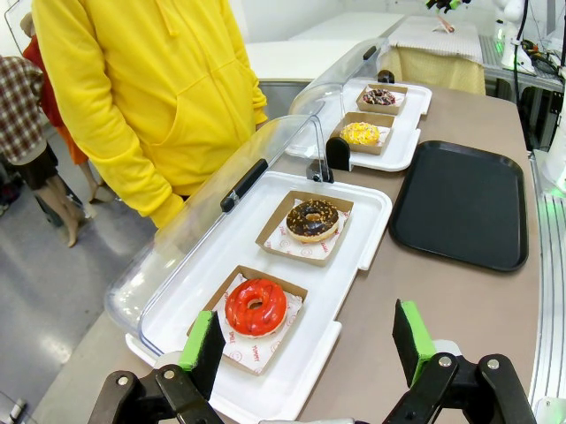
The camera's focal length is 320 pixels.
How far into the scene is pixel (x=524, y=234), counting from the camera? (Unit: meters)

0.47 meters.

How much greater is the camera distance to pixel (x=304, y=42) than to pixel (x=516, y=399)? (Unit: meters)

1.50 meters.

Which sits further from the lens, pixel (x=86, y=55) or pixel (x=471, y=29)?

Pixel (x=471, y=29).

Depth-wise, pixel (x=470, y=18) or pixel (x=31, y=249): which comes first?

Pixel (x=470, y=18).

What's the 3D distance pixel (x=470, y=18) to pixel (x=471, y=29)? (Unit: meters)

0.33 meters.

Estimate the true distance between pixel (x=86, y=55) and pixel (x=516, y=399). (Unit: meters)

0.61 meters.

